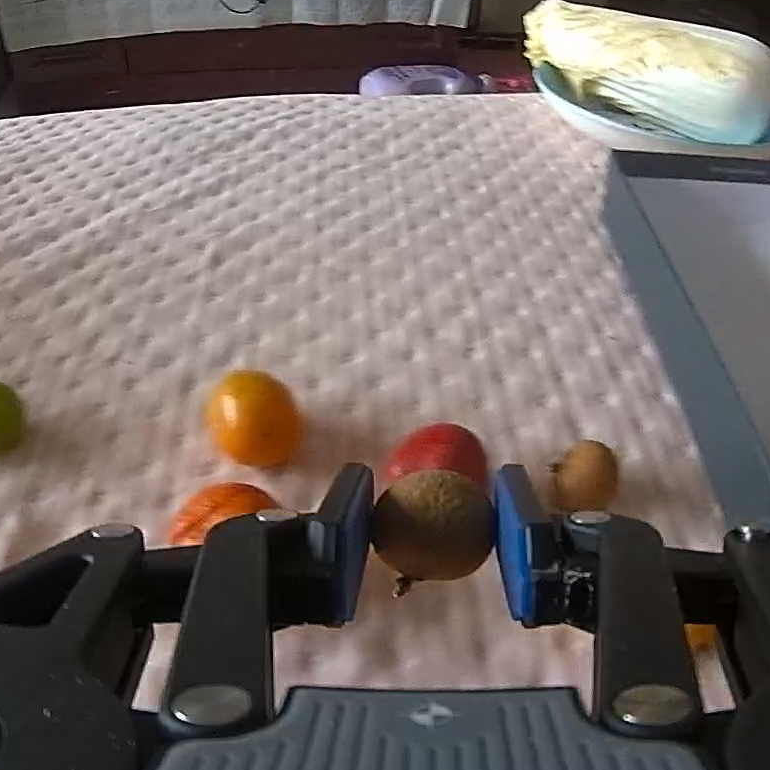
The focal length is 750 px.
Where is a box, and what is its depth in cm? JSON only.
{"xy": [677, 322], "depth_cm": 29.6}
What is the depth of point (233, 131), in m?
0.498
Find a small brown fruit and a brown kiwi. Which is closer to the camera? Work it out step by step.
Small brown fruit: at (584, 472), depth ≈ 24.2 cm
Brown kiwi: at (434, 527), depth ≈ 13.5 cm
Compare the depths: 13.5 < 24.2
Closer to the camera: brown kiwi
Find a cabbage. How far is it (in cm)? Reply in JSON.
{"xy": [652, 70], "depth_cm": 49.9}
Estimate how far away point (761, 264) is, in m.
0.384
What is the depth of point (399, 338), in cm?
32.6
